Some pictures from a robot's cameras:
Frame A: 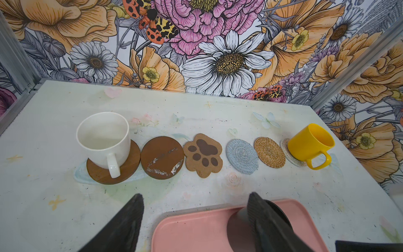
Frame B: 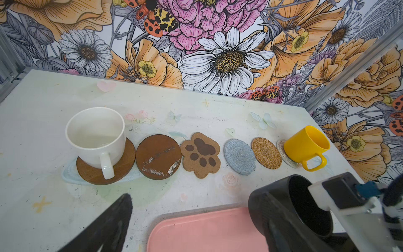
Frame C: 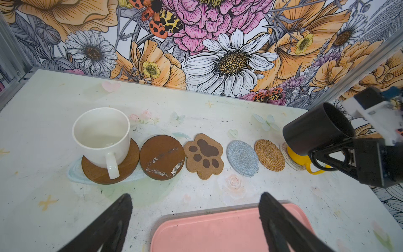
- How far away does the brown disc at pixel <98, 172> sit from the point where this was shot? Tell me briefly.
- 28.3 cm.
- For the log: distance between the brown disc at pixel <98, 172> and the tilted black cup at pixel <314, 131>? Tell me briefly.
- I'd say 44.3 cm.
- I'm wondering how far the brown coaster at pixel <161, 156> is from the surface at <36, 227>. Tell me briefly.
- ~22.1 cm
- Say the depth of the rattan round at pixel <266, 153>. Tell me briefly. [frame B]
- Roughly 46.7 cm from the viewpoint.
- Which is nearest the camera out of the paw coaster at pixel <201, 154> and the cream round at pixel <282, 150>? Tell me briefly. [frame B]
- The paw coaster, it seems.
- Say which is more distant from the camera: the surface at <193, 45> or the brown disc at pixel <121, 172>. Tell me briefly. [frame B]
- Probably the surface at <193, 45>.
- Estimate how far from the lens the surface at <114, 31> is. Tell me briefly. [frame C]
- About 39.4 cm.
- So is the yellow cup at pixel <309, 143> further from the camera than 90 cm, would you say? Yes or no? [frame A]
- no
